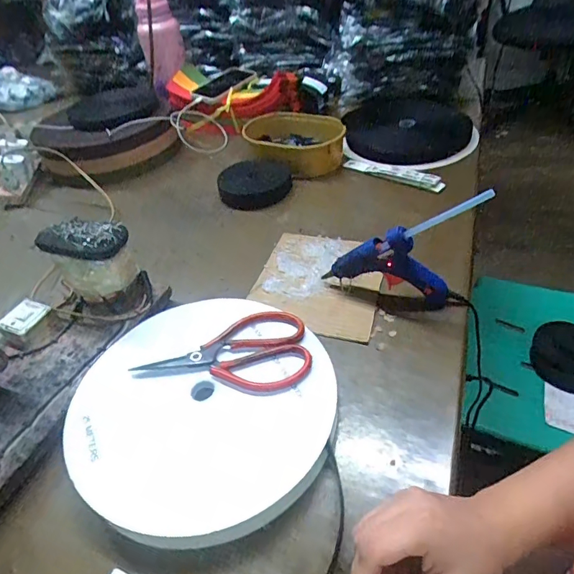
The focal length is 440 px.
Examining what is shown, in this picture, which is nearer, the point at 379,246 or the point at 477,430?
the point at 379,246

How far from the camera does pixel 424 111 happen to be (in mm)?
972

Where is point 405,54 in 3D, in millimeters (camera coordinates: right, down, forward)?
(230, -452, 851)

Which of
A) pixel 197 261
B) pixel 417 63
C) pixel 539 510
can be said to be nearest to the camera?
pixel 539 510

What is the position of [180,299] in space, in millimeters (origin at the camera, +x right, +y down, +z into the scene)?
(-138, 16, 566)

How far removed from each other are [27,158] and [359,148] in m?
0.764

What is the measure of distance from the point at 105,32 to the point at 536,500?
1.131m

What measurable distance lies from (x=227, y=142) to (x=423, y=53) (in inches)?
16.77

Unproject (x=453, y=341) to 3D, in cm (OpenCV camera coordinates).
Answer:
(17.9, 5.9, 47.1)

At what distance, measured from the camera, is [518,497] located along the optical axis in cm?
31.9

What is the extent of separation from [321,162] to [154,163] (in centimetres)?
30.2

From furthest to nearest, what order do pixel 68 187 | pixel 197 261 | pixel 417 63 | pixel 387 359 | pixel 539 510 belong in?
1. pixel 417 63
2. pixel 68 187
3. pixel 197 261
4. pixel 387 359
5. pixel 539 510

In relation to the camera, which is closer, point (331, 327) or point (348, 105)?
point (331, 327)

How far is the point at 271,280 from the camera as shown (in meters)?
0.566

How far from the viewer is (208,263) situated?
609 mm

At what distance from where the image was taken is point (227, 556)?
340 mm

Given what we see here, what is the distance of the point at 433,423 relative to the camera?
1.341 ft

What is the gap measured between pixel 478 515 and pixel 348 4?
816 mm

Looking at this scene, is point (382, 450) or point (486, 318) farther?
point (486, 318)

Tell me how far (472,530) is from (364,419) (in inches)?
5.73

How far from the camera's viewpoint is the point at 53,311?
20.08 inches

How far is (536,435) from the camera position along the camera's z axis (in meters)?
0.671

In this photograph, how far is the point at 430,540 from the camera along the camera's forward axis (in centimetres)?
27.4
